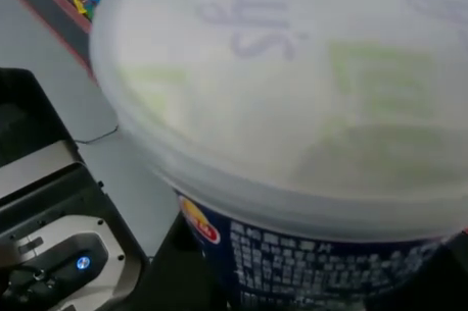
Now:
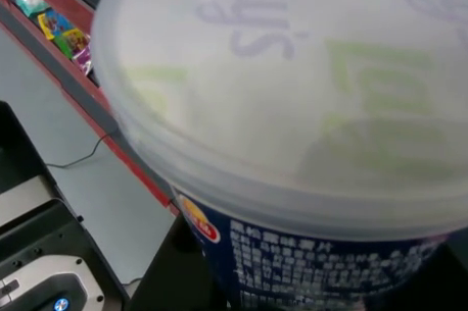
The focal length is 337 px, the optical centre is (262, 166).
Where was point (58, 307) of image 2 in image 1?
[80, 265]
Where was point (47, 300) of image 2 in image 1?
[70, 257]
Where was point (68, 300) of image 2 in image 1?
[90, 258]
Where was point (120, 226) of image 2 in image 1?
[131, 208]
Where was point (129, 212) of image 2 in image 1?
[140, 194]
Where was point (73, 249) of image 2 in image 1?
[94, 212]
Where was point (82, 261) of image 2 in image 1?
[103, 222]
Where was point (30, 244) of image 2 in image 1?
[52, 205]
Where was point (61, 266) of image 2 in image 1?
[83, 226]
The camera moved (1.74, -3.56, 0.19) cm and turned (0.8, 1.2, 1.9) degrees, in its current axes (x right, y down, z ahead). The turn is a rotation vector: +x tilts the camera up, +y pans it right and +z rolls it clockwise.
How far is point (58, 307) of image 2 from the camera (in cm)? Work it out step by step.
In image 1: (80, 265)
Lens distortion: small
Without the rotation = (80, 265) rotated by (-0.8, -1.2, -1.9) degrees = (73, 278)
Disparity in y = 278 - 307 = -29 px
Pixels from centre = 278 - 166 = 112 px
Depth = (focal length * move down - pixels from centre * move ahead) / disparity = (337 * (-3.56) - 112 * 0.19) / (-29) = (-1199.72 - 21.28) / (-29) = -1221 / (-29) = 42.1 cm
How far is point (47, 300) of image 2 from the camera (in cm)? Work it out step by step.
In image 1: (70, 257)
Lens distortion: small
Without the rotation = (70, 257) rotated by (-0.8, -1.2, -1.9) degrees = (63, 270)
Disparity in y = 270 - 300 = -30 px
Pixels from centre = 270 - 166 = 104 px
Depth = (focal length * move down - pixels from centre * move ahead) / disparity = (337 * (-3.56) - 104 * 0.19) / (-30) = (-1199.72 - 19.76) / (-30) = -1219.48 / (-30) = 40.6 cm
